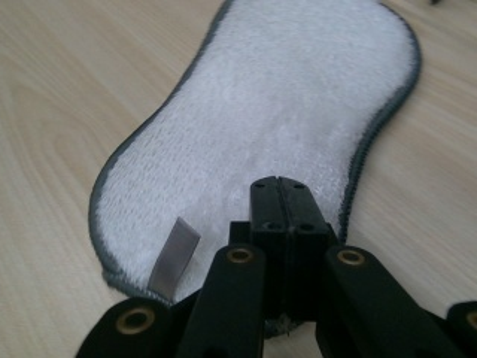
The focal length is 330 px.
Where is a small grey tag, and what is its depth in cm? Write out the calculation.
Location: (175, 252)
Edge pixels: (158, 292), (188, 226)
Apparent size = sqrt((188 - 158)**2 + (292 - 226)**2) = 72 px
Real size ~ 2.6 cm
Distance = focal length * real size / apparent size = 330 * 2.6 / 72 = 11.9 cm
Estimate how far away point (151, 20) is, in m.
0.193
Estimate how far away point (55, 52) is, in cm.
19.3
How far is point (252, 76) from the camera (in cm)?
16.0
